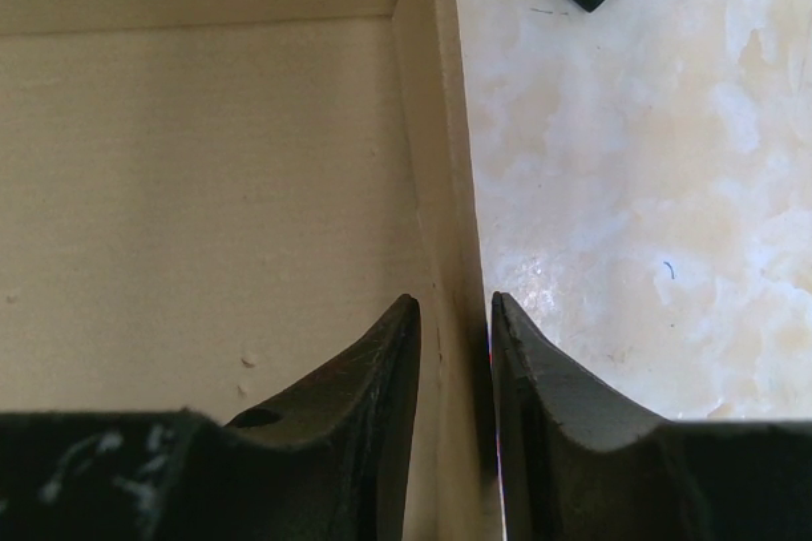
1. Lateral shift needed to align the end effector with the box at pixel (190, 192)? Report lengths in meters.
Probably 0.080m to the left.
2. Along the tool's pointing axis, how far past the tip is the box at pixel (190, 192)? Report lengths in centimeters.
Approx. 3.8cm.
